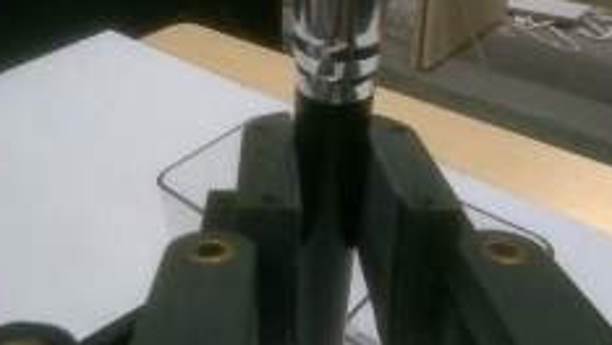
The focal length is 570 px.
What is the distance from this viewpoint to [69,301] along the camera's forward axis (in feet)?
0.972

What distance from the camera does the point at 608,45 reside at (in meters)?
1.981

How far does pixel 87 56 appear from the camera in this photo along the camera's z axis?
52.5 centimetres

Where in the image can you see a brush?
(343, 3)

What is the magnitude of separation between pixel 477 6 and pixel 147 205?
1.745 metres

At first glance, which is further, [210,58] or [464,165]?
[210,58]

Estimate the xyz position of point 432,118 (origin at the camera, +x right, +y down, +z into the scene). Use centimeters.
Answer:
(10.4, -4.5, 47.8)

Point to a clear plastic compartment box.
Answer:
[187, 168]

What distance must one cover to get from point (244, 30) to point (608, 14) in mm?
1538

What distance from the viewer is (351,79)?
7.1cm

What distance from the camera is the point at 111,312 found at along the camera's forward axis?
0.291 meters

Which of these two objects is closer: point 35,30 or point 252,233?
point 252,233

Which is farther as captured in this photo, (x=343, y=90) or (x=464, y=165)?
(x=464, y=165)

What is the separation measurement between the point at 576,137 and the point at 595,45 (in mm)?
609

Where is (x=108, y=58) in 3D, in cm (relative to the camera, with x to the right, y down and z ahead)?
(-18.6, -10.7, 51.7)

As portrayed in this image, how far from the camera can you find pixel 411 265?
0.074 meters

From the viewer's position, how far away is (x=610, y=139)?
61.06 inches

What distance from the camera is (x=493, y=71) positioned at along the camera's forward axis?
1.847 metres

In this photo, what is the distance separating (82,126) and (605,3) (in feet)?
4.636
